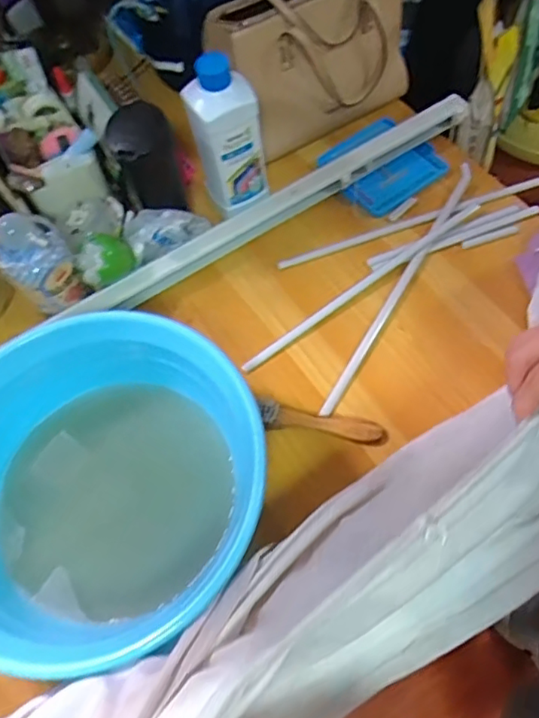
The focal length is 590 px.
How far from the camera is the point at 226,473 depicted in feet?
2.27

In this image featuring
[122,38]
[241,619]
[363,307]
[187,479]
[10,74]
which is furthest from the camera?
[122,38]

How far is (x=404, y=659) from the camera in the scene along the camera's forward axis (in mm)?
602

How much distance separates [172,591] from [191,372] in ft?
0.80

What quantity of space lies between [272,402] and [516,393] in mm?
329

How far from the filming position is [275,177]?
936 millimetres

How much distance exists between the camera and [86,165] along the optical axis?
804 mm

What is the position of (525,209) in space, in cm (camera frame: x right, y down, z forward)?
(36.4, -21.3, 81.6)

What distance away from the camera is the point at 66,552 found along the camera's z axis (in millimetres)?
648

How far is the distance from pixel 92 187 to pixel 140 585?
0.53 metres

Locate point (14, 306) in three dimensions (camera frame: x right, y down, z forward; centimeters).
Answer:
(-35.2, -7.3, 82.3)

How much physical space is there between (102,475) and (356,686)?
35.1cm

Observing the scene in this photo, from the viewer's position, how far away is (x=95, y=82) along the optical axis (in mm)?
841

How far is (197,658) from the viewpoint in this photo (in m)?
0.48

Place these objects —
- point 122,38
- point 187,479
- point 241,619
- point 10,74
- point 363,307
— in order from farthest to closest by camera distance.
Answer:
point 122,38 → point 10,74 → point 363,307 → point 187,479 → point 241,619

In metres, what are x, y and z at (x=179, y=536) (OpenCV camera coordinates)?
(-0.102, 0.202, 0.676)

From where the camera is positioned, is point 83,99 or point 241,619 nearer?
point 241,619

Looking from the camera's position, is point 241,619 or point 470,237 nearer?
point 241,619

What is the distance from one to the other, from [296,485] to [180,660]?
242mm

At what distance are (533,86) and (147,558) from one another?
121.1 cm

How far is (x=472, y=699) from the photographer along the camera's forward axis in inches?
44.76

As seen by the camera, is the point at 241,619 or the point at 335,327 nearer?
the point at 241,619
